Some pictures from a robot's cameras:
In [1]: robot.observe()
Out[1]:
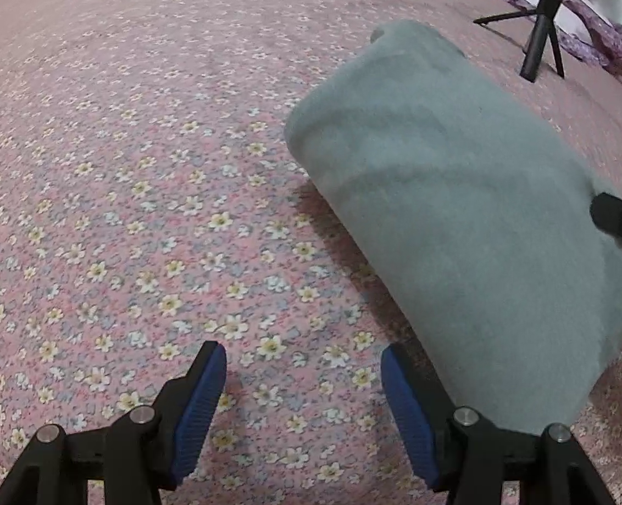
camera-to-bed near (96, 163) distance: 0.16 m
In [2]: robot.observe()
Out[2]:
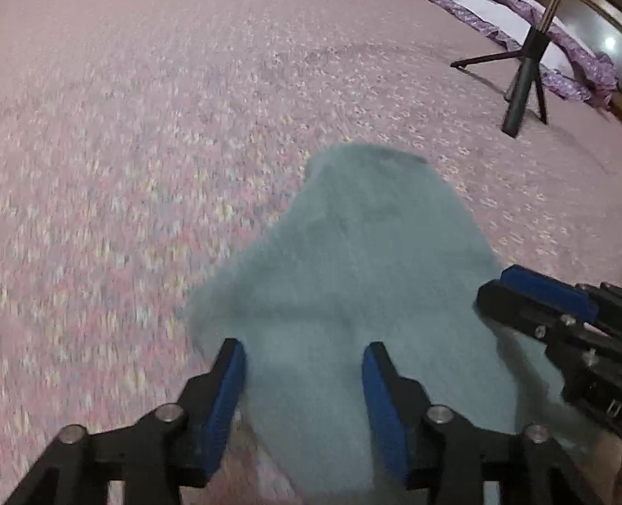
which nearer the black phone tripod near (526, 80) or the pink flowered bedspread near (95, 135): the pink flowered bedspread
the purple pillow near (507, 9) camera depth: 0.56 m
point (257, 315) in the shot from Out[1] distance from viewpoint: 0.14 m
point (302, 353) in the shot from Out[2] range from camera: 0.11 m
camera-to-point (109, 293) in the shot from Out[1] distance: 0.13 m
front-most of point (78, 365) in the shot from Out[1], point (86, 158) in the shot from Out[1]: point (78, 365) in the shot from Out[1]
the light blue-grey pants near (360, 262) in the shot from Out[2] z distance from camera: 0.14 m
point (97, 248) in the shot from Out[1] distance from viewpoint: 0.14 m
